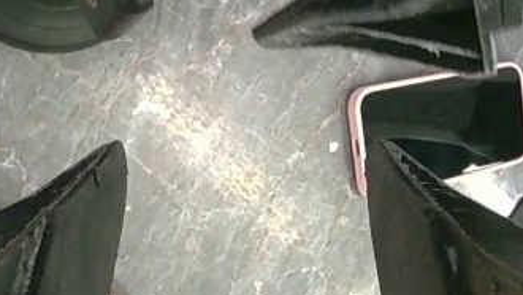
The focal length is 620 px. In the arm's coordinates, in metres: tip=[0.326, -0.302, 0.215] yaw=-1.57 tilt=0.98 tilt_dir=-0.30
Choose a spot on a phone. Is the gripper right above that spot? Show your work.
Phone: pixel (463, 124)
Where the gripper would land: (98, 126)
Error right in the image ≈ 0.251 m
Error up in the image ≈ -0.005 m
Image right, in the arm's axes = (cos(yaw), sin(yaw)) = (cos(-1.57), sin(-1.57)) = (0.001, -1.000)
Image up, in the arm's axes = (-sin(yaw), cos(yaw)) = (1.000, 0.001)
Move = error right × image right + error up × image up = 0.251 × (0.001, -1.000) + (-0.005) × (1.000, 0.001) = (-0.005, -0.251) m
Target = tip + move = (0.326, -0.302) + (-0.005, -0.251) = (0.321, -0.553) m
Length of the move = √((-0.005)² + (-0.251)²) = 0.251 m
Lined up (within 0.02 m)? 0.251 ≥ 0.02, so no
